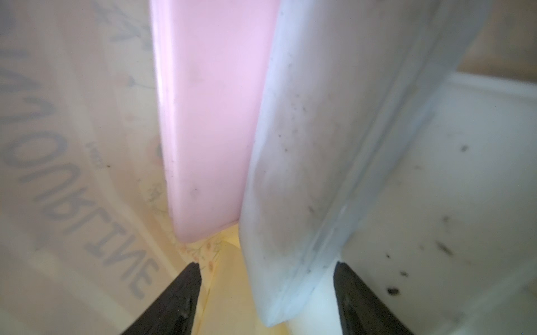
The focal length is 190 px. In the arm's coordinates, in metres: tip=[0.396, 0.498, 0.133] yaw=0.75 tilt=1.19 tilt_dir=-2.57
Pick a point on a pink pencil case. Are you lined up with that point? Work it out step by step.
Pink pencil case: at (211, 37)
Going straight down, the gripper lands at: (317, 256)
Offset right in the picture ≈ -0.036 m
Offset up in the picture ≈ 0.105 m
Picture right, in the arm's axes = (cos(yaw), sin(yaw)) = (cos(0.75), sin(0.75)) = (0.732, 0.682)
Picture up, in the arm's axes = (-sin(yaw), cos(yaw)) = (-0.682, 0.732)
Move = offset right × picture right + offset up × picture up = -0.036 × (0.732, 0.682) + 0.105 × (-0.682, 0.732) = (-0.098, 0.052) m
Target = tip + move = (0.396, 0.498) + (-0.098, 0.052) = (0.298, 0.550) m
Length of the move = √((-0.098)² + 0.052²) = 0.111 m
Lined up (within 0.02 m)? 0.111 ≥ 0.02, so no
